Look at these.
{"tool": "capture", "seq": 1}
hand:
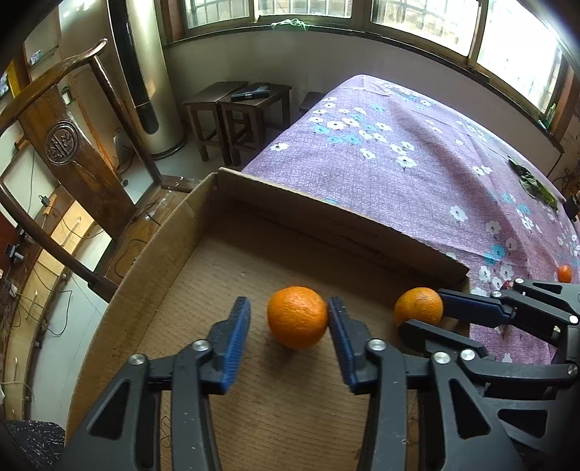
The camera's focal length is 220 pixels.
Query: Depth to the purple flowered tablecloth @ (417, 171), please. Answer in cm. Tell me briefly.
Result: Roughly 22.9 cm from the viewpoint.
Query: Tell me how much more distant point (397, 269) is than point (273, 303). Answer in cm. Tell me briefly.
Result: About 3.9 cm.
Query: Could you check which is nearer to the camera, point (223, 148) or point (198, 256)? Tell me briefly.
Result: Point (198, 256) is closest.
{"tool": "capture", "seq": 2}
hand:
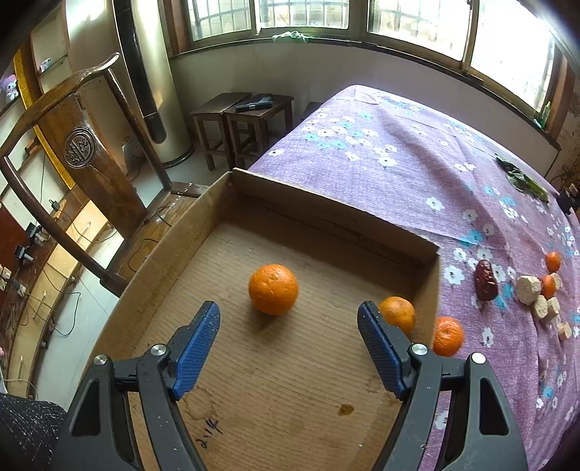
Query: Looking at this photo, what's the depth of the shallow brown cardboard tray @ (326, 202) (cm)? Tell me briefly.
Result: 18.0 cm.
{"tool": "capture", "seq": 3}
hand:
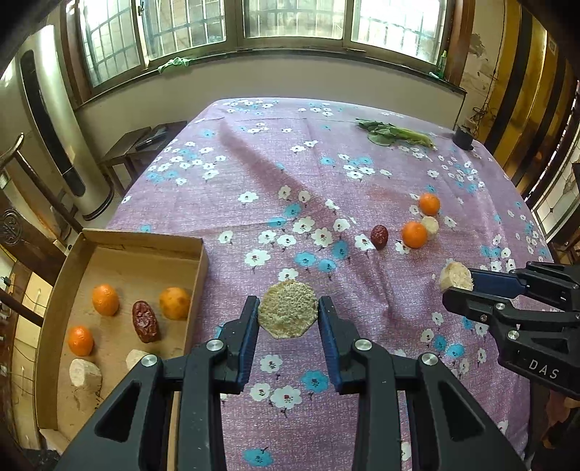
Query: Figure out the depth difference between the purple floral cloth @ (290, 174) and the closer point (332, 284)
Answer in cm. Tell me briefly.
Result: The purple floral cloth @ (290, 174) is farther by 7.0 cm.
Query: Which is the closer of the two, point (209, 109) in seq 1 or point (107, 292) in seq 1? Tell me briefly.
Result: I'd say point (107, 292) in seq 1.
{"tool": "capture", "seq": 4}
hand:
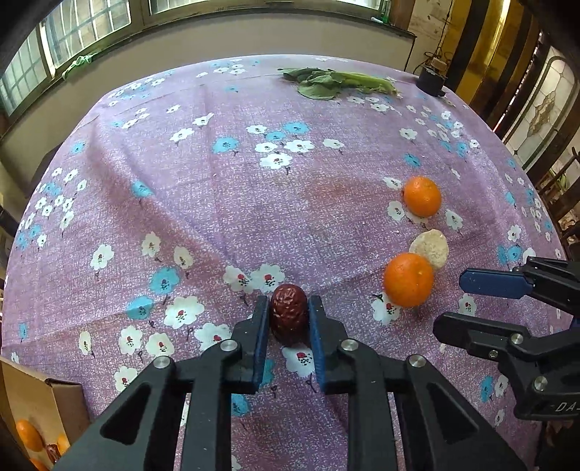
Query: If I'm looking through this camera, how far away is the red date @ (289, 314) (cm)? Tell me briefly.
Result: It's roughly 11.1 cm from the lens.
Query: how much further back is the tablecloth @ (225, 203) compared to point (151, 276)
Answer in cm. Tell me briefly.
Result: It's 2.9 cm farther away.
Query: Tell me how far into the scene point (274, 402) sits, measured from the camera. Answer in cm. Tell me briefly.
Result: Close to 10.3 cm.
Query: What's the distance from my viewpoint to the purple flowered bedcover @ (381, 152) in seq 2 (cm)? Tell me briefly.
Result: Roughly 29.5 cm from the viewpoint.
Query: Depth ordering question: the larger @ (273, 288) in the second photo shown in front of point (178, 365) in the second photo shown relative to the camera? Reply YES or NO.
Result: NO
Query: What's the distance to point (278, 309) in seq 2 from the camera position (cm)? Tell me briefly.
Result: The camera is 14.8 cm from point (278, 309) in seq 2.
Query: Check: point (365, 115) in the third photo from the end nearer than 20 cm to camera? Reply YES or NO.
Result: NO
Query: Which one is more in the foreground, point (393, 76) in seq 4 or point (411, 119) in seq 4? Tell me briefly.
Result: Going with point (411, 119) in seq 4.
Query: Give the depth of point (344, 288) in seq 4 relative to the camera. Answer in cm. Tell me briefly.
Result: That's 13.7 cm.
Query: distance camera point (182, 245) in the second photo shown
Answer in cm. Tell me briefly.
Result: Estimated at 17.6 cm.
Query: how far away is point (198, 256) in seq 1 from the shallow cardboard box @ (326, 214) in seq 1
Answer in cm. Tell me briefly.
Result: 9.6 cm or so.
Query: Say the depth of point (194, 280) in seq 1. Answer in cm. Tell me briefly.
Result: It's roughly 14.5 cm from the lens.
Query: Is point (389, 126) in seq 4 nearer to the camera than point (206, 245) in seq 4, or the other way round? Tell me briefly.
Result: Point (206, 245) in seq 4 is the nearer one.
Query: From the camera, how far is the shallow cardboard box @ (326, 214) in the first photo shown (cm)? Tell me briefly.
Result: It's about 14.2 cm away.
